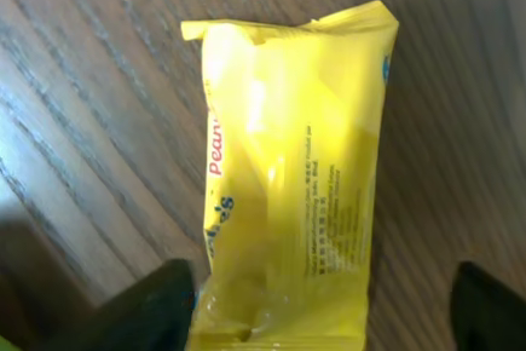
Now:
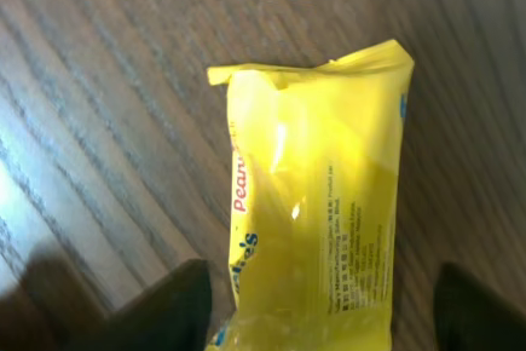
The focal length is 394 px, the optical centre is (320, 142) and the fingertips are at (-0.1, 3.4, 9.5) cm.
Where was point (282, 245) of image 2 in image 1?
[258, 208]
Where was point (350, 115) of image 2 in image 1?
[330, 75]
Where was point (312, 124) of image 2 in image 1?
[291, 82]
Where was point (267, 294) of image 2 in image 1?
[242, 258]
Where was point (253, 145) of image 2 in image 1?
[227, 103]
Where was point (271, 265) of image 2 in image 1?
[246, 229]
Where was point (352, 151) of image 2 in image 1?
[332, 113]
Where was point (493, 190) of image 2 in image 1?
[474, 159]
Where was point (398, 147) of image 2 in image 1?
[380, 109]
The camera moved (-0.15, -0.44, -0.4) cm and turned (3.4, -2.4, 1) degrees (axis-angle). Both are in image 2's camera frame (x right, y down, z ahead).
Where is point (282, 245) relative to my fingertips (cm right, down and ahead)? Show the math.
In image 1: (258, 208)
Lens distortion: small
Corrected for the turn = (258, 208) rotated by (-3.4, 2.4, -1) degrees = (276, 233)
Shift in y = 233 - 245 = -12 px
Pixels from centre = 233 - 142 = 91 px
Depth = (focal length * move down - pixels from centre * move ahead) / shift = (394 * (-0.44) - 91 * (-0.4)) / (-12) = (-173.36 - (-36.4)) / (-12) = -136.96 / (-12) = 11.4 cm
Right of the camera = (x - centre x) * depth / focal length = (282 - 320) * 11.4 / 394 = -1.1 cm
Down from the camera = (y - centre y) * depth / focal length = (245 - 142) * 11.4 / 394 = 3.0 cm
Offset = (right, down, depth) - fingertips = (-1.1, 3.0, 11.4) - (-0.1, 3.4, 9.5) = (-1.0, -0.4, 1.9) cm
Would the fingertips close on that exact spot? no
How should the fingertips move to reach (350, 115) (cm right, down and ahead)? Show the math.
In image 1: (330, 75)
Lens distortion: small
Corrected for the turn = (330, 75) rotated by (-3.4, 2.4, -1) degrees = (345, 98)
Shift in y = 98 - 115 = -17 px
Pixels from centre = 98 - 142 = -44 px
Depth = (focal length * move down - pixels from centre * move ahead) / shift = (394 * (-0.44) - (-44) * (-0.4)) / (-17) = (-173.36 - 17.6) / (-17) = -190.96 / (-17) = 11.2 cm
Right of the camera = (x - centre x) * depth / focal length = (350 - 320) * 11.2 / 394 = 0.9 cm
Down from the camera = (y - centre y) * depth / focal length = (115 - 142) * 11.2 / 394 = -0.8 cm
Offset = (right, down, depth) - fingertips = (0.9, -0.8, 11.2) - (-0.1, 3.4, 9.5) = (1.0, -4.2, 1.7) cm
Would the fingertips close on that exact spot? no
